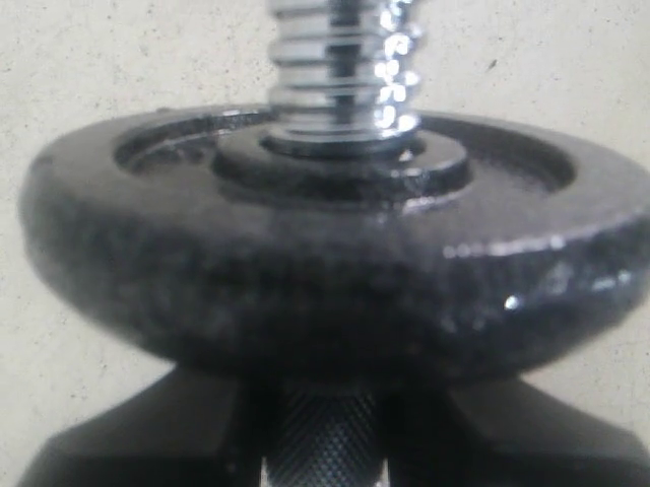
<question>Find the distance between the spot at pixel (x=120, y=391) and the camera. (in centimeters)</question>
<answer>It's about 18.2cm away.</answer>
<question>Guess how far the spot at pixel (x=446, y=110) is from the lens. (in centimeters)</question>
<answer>20.1cm.</answer>
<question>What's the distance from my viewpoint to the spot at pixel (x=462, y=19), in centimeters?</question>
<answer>The spot at pixel (x=462, y=19) sits about 20.6cm away.</answer>
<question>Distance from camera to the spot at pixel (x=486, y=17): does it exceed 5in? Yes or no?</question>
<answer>yes</answer>
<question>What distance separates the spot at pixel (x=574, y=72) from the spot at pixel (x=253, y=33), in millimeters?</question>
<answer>Straight line: 132mm.</answer>
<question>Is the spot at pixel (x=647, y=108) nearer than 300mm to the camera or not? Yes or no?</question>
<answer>yes</answer>
